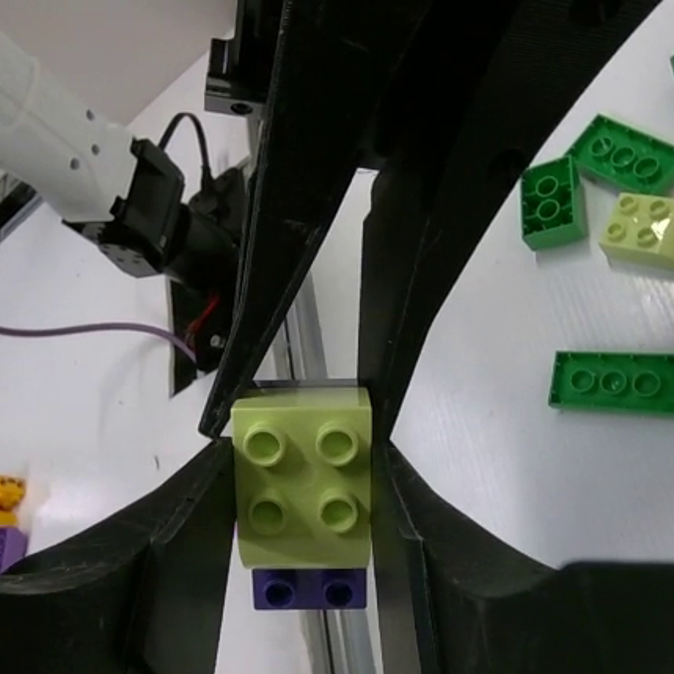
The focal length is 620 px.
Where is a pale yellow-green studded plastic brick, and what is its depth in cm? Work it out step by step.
Location: (302, 439)
Edges: (302, 388), (302, 567)
Apparent span = 567 - 388 = 179 px
Actual span: about 4.2 cm
Depth = focal length * actual span / apparent span = 620 * 4.2 / 179 = 14.5 cm
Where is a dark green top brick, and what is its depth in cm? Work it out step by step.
Location: (619, 156)
Edges: (617, 186), (640, 132)
Apparent span = sqrt((640 - 617)^2 + (186 - 132)^2) = 59 px
Actual span: about 3.5 cm
Depth = focal length * actual span / apparent span = 620 * 3.5 / 59 = 36.8 cm
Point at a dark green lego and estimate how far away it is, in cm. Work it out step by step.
Location: (626, 384)
Edges: (614, 411), (618, 354)
Apparent span = sqrt((618 - 614)^2 + (411 - 354)^2) = 57 px
Actual span: about 3.0 cm
Depth = focal length * actual span / apparent span = 620 * 3.0 / 57 = 32.6 cm
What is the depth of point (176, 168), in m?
0.475
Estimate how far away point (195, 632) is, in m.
0.099
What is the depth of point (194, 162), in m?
0.645
